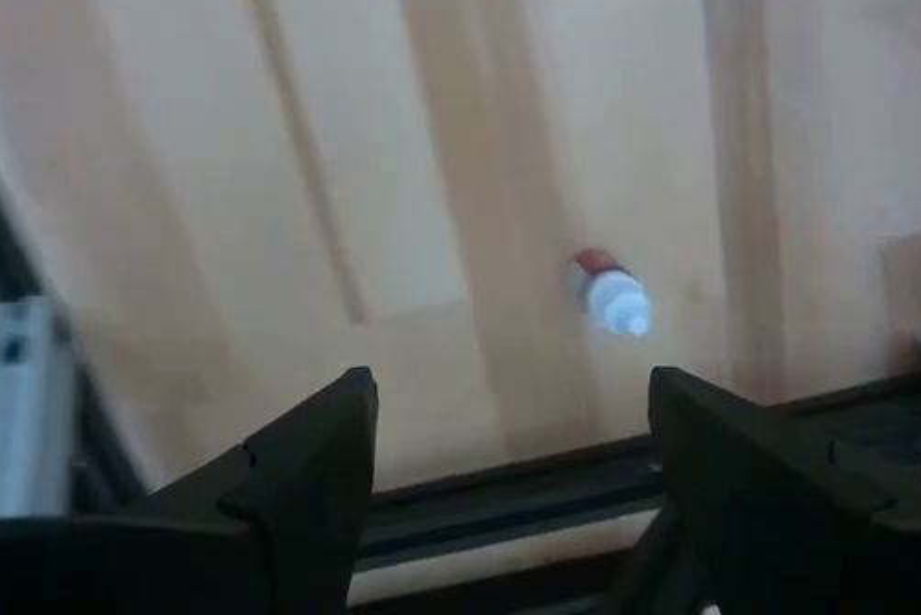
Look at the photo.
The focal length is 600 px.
fingertips to the small white-capped bottle near (610,292), forward component along the gripper's pointing direction only in inches?
2.6
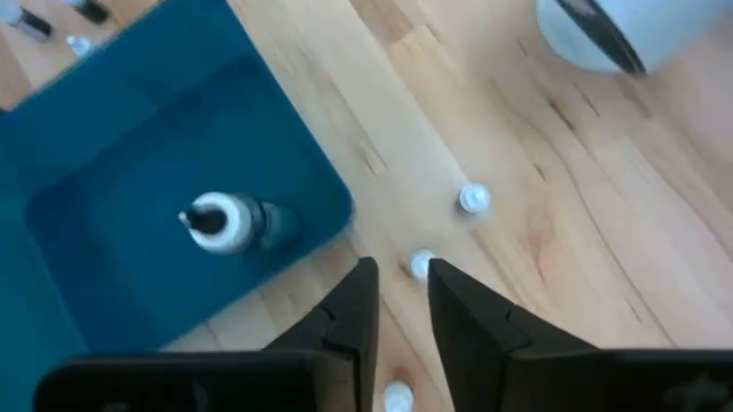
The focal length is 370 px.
fingertips to the small dark food coloring bottle near (37,26), forward component along the gripper's pointing direction only in inches?
9.5
